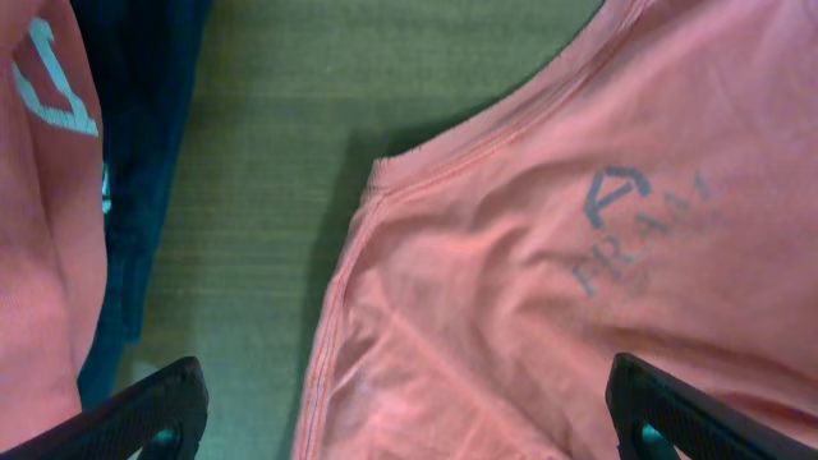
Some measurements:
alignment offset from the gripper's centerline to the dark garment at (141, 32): Left: 0.112 m, up: 0.071 m.
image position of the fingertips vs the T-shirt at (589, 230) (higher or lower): Lower.
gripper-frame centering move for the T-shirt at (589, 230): Right: 0.101 m, down: 0.030 m.
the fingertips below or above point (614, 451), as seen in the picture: Above.
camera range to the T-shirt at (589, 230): 0.232 m.
